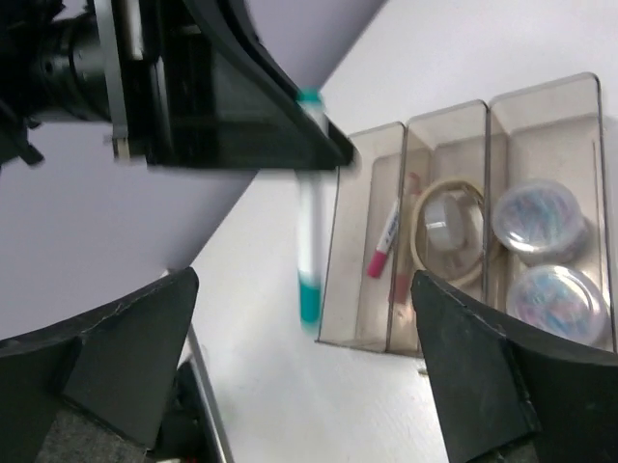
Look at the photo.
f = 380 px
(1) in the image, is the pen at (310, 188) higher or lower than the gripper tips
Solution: The pen at (310, 188) is higher in the image.
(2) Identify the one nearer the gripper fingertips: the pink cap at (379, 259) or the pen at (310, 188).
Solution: The pen is nearer.
